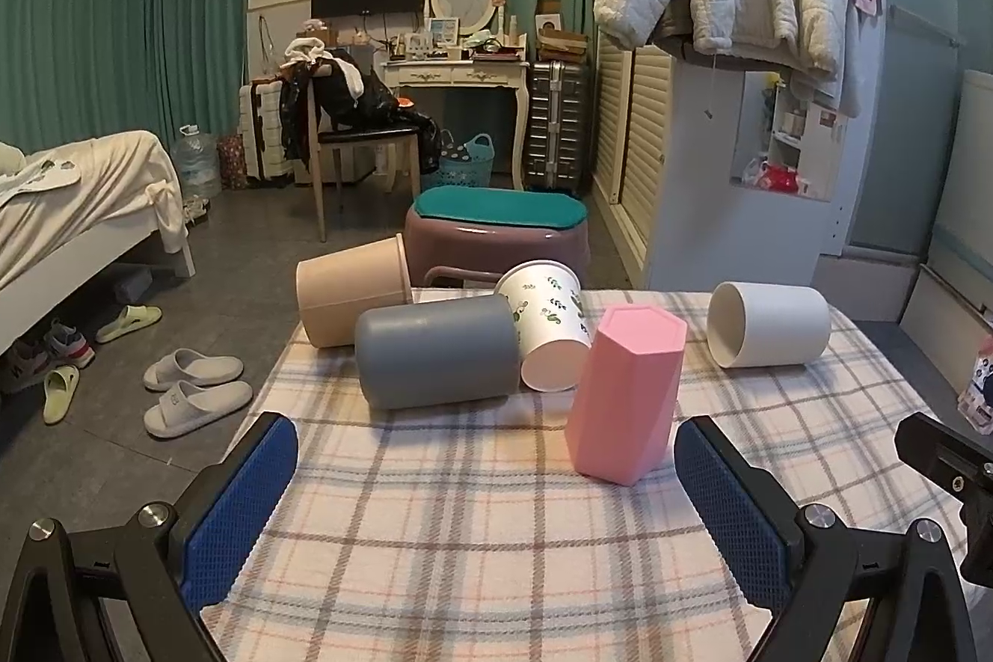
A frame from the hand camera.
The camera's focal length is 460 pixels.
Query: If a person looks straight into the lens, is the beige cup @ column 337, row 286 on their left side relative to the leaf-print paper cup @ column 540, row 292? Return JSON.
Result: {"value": "no"}
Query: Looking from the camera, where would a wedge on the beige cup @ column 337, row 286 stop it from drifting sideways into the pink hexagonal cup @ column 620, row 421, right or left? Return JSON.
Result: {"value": "right"}
